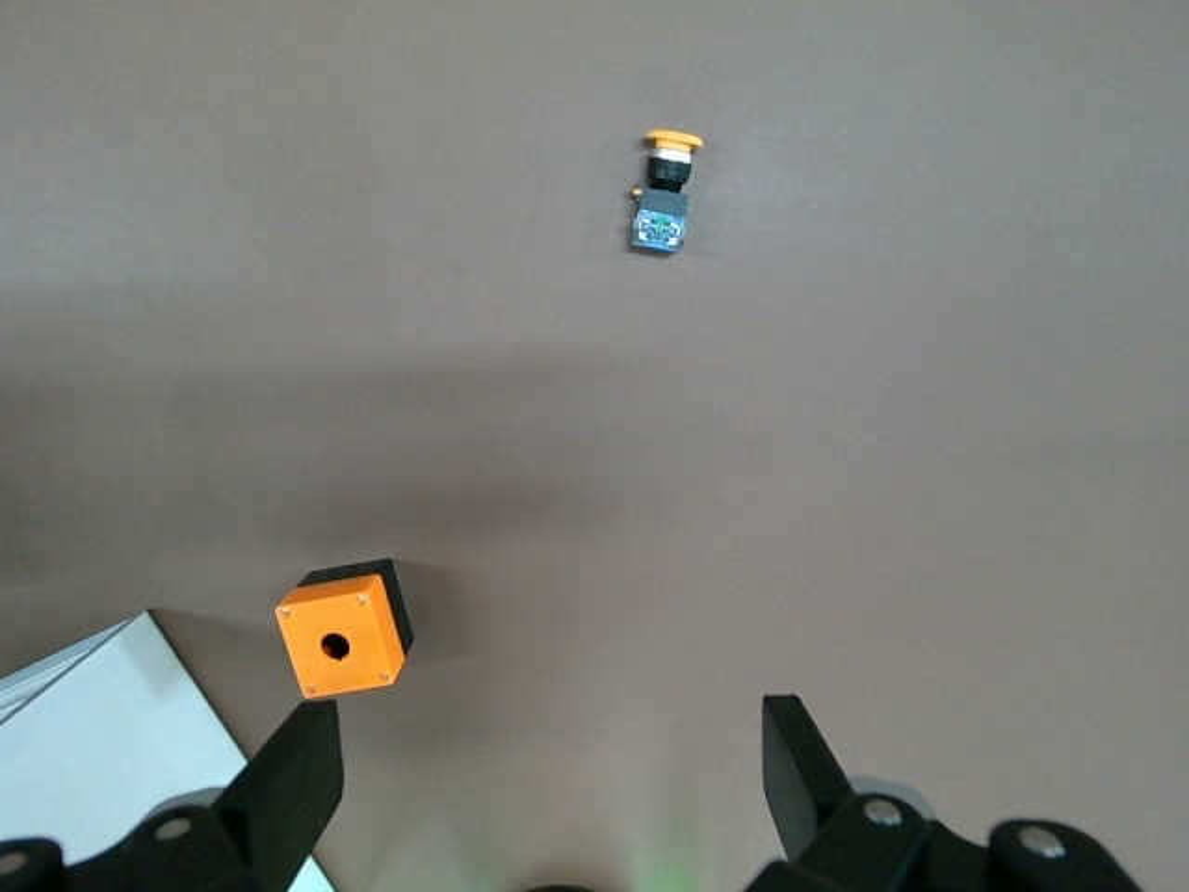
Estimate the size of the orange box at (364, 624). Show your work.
True size: about 9.0 cm
Opposite edges: (287, 647), (406, 612)
Size in pixels = sqrt((406 - 287)^2 + (647 - 612)^2) = 124 px
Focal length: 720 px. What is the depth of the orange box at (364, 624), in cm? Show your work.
Depth = focal length * true size / size in pixels = 720 * 9.0 / 124 = 52.3 cm
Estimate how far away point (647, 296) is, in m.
0.53
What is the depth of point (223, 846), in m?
0.10
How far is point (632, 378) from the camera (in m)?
0.54
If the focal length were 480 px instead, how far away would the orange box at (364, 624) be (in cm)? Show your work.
Depth = focal length * true size / size in pixels = 480 * 9.0 / 124 = 34.8 cm
